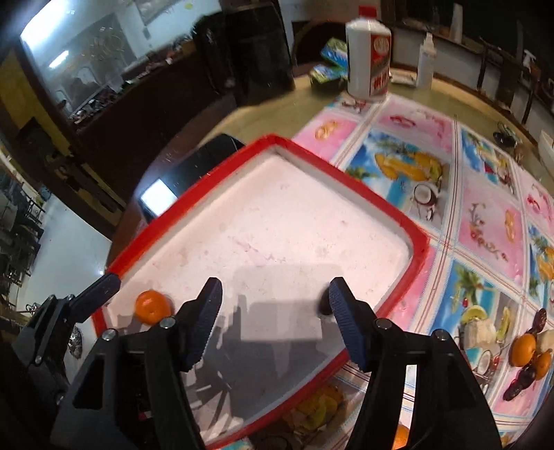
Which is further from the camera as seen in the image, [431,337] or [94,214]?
[94,214]

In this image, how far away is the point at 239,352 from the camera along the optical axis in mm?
149

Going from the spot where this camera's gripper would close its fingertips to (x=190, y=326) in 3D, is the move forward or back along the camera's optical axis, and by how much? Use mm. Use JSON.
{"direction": "back", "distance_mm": 55}

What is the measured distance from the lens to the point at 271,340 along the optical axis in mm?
150

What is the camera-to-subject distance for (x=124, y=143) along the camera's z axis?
0.819 m

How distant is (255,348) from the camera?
14.9 cm

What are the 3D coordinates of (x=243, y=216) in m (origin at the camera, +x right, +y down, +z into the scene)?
(-0.031, -0.012, 0.212)

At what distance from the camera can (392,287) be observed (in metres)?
0.152

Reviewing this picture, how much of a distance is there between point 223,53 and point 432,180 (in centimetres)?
41.1

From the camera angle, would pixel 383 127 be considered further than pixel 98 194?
No

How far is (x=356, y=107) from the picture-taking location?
0.971 feet

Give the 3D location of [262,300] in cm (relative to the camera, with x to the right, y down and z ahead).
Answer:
(-1.0, 6.0, 16.7)

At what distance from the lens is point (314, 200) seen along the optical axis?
8.15 inches

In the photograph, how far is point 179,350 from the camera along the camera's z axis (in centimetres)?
6.4

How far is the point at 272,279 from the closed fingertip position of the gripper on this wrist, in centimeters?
4.7

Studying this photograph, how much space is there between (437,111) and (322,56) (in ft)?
1.417

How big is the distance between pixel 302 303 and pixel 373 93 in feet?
1.151

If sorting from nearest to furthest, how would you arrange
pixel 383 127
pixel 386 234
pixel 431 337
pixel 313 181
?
pixel 431 337
pixel 386 234
pixel 313 181
pixel 383 127

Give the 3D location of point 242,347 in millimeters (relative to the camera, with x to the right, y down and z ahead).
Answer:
(-26, 96, 150)

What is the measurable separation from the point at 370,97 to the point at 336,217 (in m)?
0.264

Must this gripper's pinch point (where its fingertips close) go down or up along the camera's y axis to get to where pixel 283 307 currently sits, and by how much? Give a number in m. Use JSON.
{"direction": "down", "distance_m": 0.027}

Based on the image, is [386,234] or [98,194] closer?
[386,234]

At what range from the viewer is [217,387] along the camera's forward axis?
0.135 metres

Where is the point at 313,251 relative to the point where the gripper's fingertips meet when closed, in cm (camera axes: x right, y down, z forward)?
(3.3, -1.7, 5.2)

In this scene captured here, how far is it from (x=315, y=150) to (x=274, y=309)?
193 mm

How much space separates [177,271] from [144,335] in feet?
0.445

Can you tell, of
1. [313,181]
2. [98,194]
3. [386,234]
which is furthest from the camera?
[98,194]
